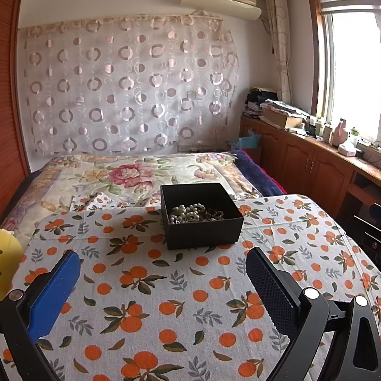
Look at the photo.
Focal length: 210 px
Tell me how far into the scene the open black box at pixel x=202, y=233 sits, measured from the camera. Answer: Approximately 1.1 feet.
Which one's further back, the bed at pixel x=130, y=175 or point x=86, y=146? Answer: Point x=86, y=146.
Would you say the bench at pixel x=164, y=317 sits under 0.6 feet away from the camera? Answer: No.
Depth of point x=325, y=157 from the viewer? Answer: Approximately 4.2 feet.
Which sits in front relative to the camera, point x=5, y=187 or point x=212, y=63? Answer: Point x=5, y=187.
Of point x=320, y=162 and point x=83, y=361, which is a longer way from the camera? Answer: Point x=320, y=162.
